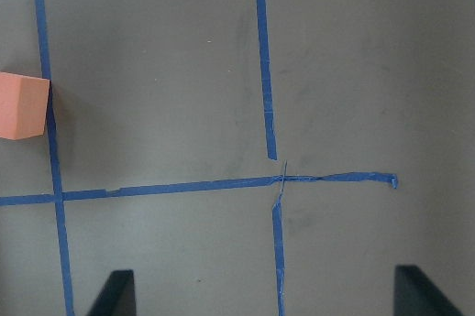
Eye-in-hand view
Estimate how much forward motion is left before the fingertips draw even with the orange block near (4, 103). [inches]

10.0 inches.

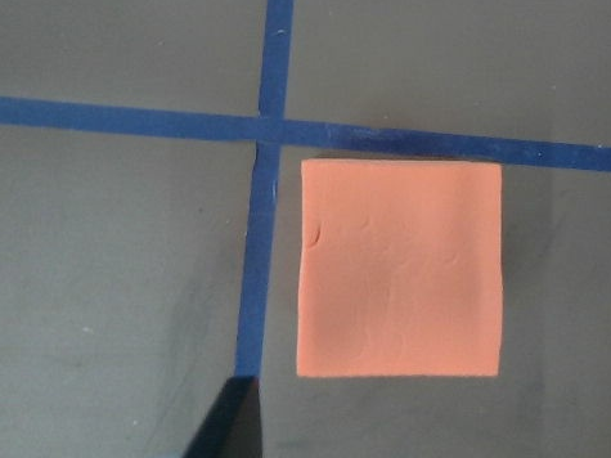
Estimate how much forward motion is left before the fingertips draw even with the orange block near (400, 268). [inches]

0.4 inches.

